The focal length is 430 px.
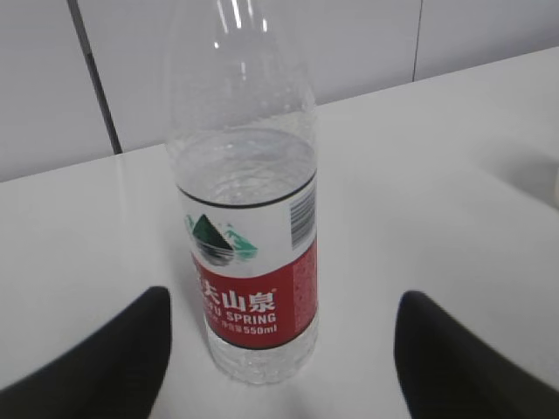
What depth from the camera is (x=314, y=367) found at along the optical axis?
23.1 cm

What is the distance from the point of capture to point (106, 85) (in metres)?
0.412

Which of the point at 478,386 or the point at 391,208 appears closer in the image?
the point at 478,386

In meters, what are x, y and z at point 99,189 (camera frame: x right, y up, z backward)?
(-0.163, 0.005, -0.391)

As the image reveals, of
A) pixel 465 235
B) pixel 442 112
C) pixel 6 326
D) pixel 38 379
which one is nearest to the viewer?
pixel 38 379

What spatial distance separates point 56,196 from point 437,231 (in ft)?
1.057

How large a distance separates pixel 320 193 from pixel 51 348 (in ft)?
0.727

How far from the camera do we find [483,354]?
8.1 centimetres

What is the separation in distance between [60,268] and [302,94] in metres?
0.331

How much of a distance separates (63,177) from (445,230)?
343 millimetres

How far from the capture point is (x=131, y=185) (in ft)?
1.291

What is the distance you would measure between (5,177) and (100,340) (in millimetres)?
413

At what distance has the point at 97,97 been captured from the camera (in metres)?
0.417

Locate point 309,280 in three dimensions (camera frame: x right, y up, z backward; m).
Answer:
(0.014, -0.039, -0.198)

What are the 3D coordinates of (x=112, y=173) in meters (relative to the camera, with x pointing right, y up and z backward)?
(-0.161, 0.021, -0.414)

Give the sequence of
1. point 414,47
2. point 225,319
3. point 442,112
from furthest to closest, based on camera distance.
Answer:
1. point 414,47
2. point 442,112
3. point 225,319

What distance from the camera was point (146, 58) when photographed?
417 mm

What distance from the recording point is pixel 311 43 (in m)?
0.491

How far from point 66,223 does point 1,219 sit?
6.0 cm

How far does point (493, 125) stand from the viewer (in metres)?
0.448

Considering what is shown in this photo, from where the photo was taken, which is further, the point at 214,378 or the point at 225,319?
the point at 214,378

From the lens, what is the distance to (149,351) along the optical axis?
98 millimetres

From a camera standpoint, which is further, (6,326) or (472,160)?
(472,160)
